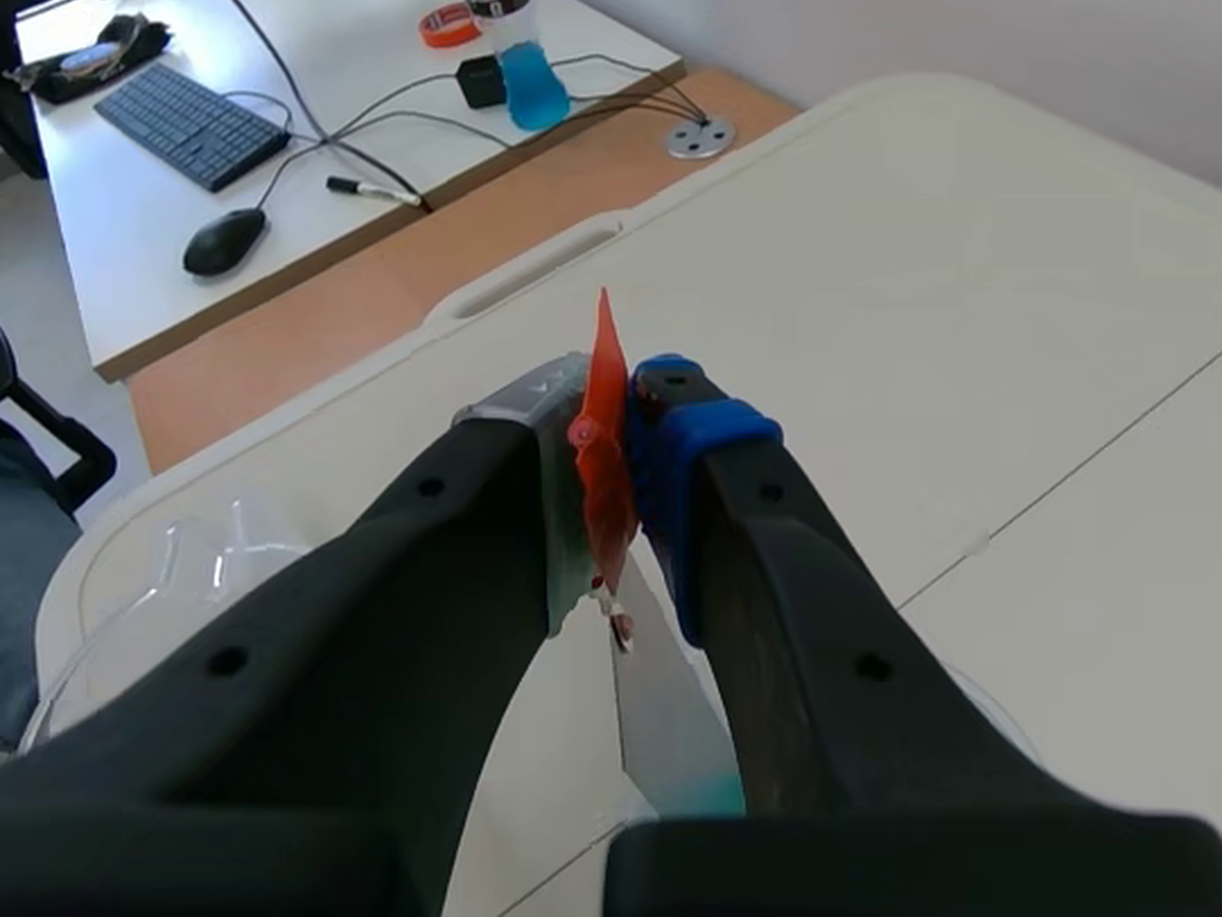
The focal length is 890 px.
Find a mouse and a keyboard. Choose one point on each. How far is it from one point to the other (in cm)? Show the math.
Mouse: pixel (220, 245), depth: about 90.1 cm
Keyboard: pixel (181, 120), depth: about 113.2 cm
Gap in the image plane: about 26.6 cm
Depth gap = 113.2 - 90.1 = 23.1 cm
Distance = sqrt(gap in the image plane^2 + depth gap^2) = sqrt(26.6^2 + 23.1^2) = 35.2 cm
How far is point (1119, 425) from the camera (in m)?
0.350
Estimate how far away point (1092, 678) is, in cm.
28.8
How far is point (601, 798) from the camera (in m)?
0.290
